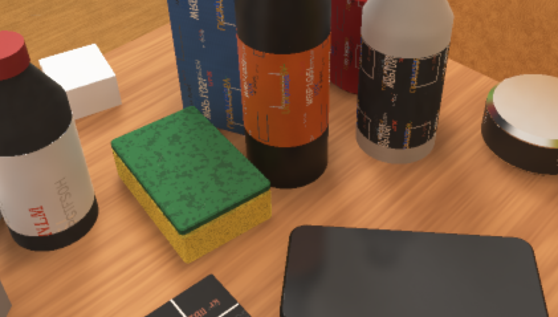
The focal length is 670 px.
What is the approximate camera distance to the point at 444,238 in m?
0.431

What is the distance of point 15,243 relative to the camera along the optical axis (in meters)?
0.452

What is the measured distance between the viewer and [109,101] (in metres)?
0.546

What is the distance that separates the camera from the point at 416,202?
465mm

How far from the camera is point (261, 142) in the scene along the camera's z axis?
1.493 ft

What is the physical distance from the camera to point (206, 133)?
0.474m

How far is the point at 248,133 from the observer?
46.3cm

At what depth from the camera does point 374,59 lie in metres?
0.441

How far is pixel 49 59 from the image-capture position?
55.3cm
